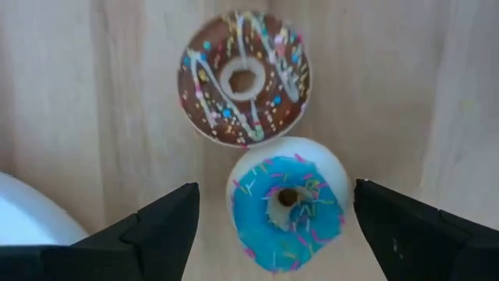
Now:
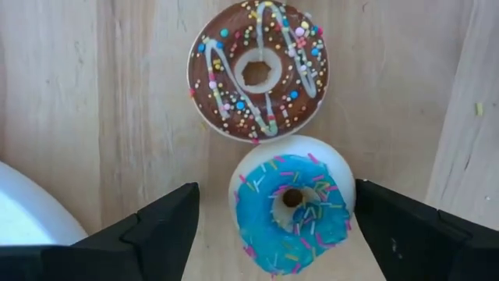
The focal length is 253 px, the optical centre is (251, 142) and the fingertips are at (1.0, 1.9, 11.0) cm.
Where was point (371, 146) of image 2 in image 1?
[360, 144]
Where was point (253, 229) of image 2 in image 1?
[251, 230]
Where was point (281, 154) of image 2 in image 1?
[270, 157]
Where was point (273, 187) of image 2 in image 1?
[265, 189]
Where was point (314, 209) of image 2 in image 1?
[308, 207]
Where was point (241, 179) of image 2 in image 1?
[234, 184]
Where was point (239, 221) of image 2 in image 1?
[237, 223]
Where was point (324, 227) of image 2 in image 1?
[319, 223]
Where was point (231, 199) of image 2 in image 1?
[228, 202]
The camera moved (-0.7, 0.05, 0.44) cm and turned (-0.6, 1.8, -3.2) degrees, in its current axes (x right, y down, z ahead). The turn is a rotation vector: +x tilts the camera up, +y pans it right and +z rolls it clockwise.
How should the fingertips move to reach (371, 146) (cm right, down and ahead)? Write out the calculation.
In image 1: (360, 144)
Lens distortion: small
Without the rotation = (360, 144) rotated by (0.6, -1.8, 3.2) degrees = (350, 147)
Disparity in x = 350 - 371 = -21 px
Pixels from centre = 350 - 251 = 99 px
Depth = (focal length * move right - pixels from centre * move ahead) / disparity = (253 * (-0.7) - 99 * 0.44) / (-21) = (-177.1 - 43.56) / (-21) = -220.66 / (-21) = 10.5 cm
Right of the camera = (x - centre x) * depth / focal length = (371 - 251) * 10.5 / 253 = 5.0 cm
Down from the camera = (y - centre y) * depth / focal length = (146 - 142) * 10.5 / 253 = 0.2 cm
From the fingertips = (right, down, depth) - fingertips = (5.0, 0.2, 10.5) - (1.0, 1.9, 11.0) = (4.0, -1.7, -0.5) cm
Between the fingers? maybe
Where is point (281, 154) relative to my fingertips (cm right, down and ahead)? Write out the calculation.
In image 1: (270, 157)
Lens distortion: small
Without the rotation = (270, 157) rotated by (0.6, -1.8, 3.2) degrees = (261, 155)
Disparity in x = 261 - 281 = -20 px
Pixels from centre = 261 - 251 = 10 px
Depth = (focal length * move right - pixels from centre * move ahead) / disparity = (253 * (-0.7) - 10 * 0.44) / (-20) = (-177.1 - 4.4) / (-20) = -181.5 / (-20) = 9.1 cm
Right of the camera = (x - centre x) * depth / focal length = (281 - 251) * 9.1 / 253 = 1.1 cm
Down from the camera = (y - centre y) * depth / focal length = (154 - 142) * 9.1 / 253 = 0.4 cm
From the fingertips = (right, down, depth) - fingertips = (1.1, 0.4, 9.1) - (1.0, 1.9, 11.0) = (0.1, -1.5, -1.9) cm
Between the fingers? no
